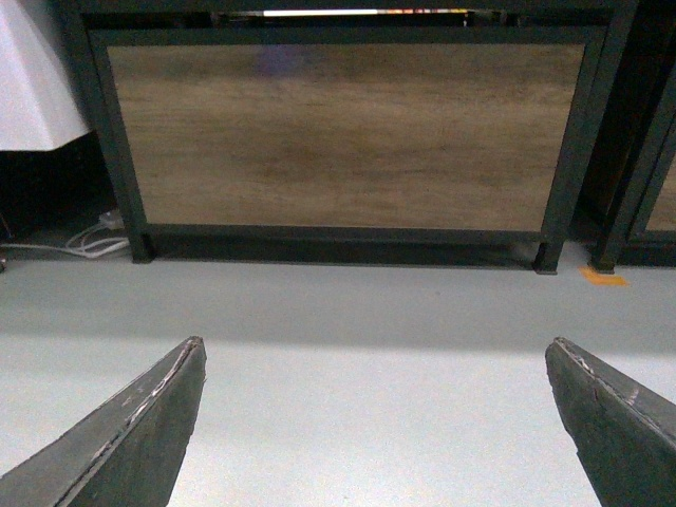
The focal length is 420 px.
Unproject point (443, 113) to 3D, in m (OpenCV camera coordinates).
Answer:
(0.218, -0.301, 0.872)

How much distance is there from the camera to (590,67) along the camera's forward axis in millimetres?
813

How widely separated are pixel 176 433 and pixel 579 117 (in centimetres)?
99.2

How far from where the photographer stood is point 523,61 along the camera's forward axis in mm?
818

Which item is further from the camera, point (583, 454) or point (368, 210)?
point (368, 210)

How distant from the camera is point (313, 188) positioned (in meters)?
0.98

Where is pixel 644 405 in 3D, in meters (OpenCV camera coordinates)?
(0.054, 0.026, 0.074)

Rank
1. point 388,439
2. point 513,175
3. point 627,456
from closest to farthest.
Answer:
point 627,456 → point 388,439 → point 513,175

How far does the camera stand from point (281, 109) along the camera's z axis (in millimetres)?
884

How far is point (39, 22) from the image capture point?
2.707 feet

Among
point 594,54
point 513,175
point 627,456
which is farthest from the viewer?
point 513,175

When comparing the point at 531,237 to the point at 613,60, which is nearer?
the point at 613,60

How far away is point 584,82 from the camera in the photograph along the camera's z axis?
32.56 inches

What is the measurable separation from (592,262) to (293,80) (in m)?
0.87

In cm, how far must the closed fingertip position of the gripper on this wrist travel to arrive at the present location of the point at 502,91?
88.9

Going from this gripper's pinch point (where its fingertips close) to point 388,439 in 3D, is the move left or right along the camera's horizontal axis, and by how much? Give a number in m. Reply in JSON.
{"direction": "right", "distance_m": 0.071}

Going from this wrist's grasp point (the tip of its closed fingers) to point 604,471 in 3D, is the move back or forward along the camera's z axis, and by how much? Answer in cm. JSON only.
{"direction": "back", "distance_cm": 1.9}

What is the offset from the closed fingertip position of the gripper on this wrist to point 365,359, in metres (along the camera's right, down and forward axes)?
(0.046, 0.174, 0.717)

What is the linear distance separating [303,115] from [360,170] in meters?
0.17

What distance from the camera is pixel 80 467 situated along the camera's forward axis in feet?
0.20

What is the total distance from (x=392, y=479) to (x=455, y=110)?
0.70 m

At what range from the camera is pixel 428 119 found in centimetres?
88.0

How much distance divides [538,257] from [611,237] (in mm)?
174

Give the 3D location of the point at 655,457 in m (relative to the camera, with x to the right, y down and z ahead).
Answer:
(0.053, 0.033, 0.070)

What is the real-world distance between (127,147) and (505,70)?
0.83 meters

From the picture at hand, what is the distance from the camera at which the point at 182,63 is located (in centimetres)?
84.9

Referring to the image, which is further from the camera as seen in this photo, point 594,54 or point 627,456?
point 594,54
